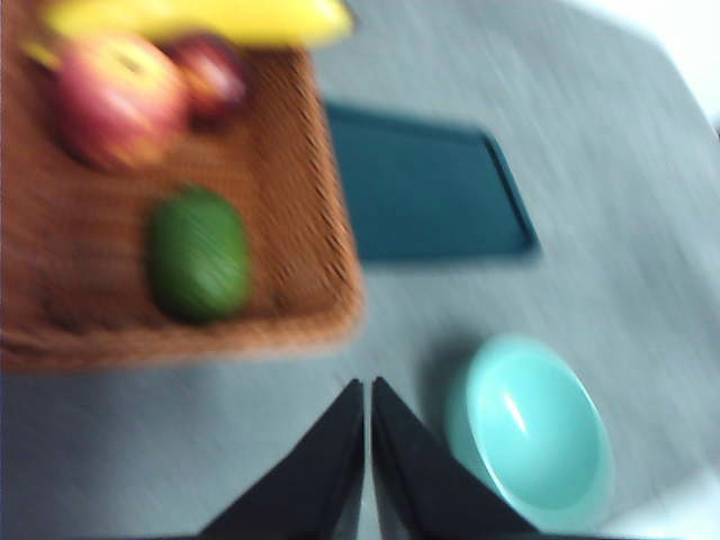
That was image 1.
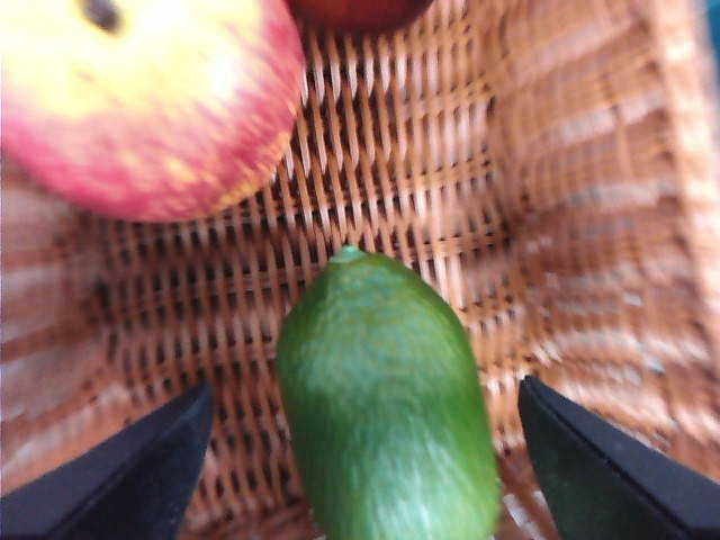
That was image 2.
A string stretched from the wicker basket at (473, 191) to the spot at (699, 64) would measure seven centimetres.
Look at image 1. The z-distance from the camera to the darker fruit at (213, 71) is thirty-two centimetres.
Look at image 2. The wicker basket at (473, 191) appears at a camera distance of seventeen centimetres.
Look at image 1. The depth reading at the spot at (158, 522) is twenty-five centimetres.
